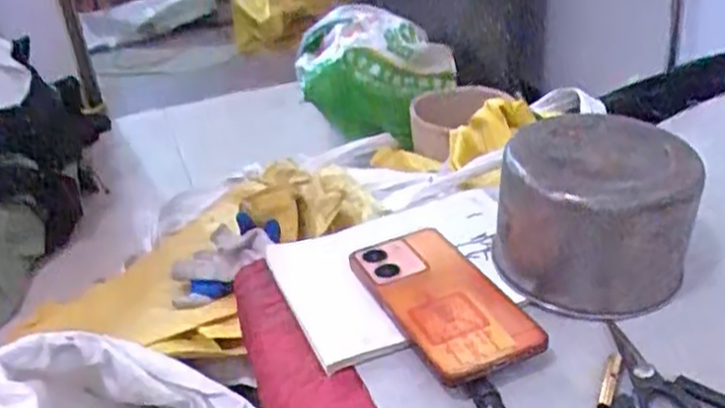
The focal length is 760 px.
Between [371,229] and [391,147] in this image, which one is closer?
[371,229]

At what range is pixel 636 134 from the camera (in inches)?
20.16

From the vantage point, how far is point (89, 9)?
114.0cm

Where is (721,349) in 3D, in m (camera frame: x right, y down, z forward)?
(0.225, 0.091, 0.469)

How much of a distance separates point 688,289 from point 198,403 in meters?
0.444

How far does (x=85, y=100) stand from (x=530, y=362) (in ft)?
3.216

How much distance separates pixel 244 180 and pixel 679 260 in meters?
0.771

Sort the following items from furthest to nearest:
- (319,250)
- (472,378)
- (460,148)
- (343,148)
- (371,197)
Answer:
1. (343,148)
2. (371,197)
3. (460,148)
4. (319,250)
5. (472,378)

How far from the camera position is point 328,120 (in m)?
1.191

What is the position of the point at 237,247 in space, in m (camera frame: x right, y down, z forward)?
(-0.163, 0.057, 0.990)

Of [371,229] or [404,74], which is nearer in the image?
[371,229]

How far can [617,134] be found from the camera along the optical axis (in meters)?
0.519

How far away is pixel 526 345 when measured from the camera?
46.5cm

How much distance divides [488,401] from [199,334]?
1.752ft

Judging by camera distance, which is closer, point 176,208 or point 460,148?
point 460,148

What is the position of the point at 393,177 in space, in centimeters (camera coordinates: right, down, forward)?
(4.6, -4.0, 113.5)

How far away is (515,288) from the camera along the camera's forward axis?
1.777ft

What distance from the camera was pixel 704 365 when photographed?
45.8cm

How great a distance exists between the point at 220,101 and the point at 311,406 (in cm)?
98.3

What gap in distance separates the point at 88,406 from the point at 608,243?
21.77 inches

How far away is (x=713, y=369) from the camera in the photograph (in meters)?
0.456

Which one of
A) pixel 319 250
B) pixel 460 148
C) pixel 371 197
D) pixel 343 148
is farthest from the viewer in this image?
pixel 343 148

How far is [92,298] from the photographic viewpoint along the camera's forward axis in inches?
39.76
